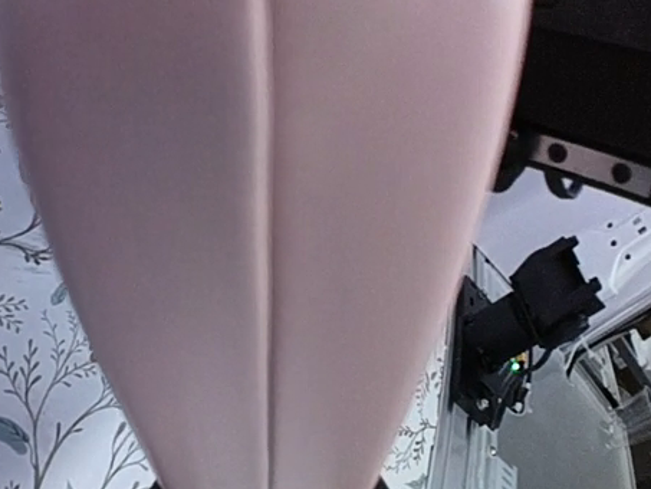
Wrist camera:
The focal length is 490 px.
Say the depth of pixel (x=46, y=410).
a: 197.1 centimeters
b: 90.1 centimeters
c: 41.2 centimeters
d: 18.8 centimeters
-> d
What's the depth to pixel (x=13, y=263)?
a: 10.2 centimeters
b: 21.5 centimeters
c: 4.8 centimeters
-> b
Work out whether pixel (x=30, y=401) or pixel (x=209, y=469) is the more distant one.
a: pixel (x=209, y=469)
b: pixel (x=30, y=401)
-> b
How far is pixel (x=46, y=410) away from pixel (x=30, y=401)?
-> 0.8 centimeters
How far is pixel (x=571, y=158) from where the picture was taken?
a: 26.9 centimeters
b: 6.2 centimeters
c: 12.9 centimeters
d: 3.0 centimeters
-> c
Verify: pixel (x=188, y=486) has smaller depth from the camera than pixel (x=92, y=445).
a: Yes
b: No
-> a
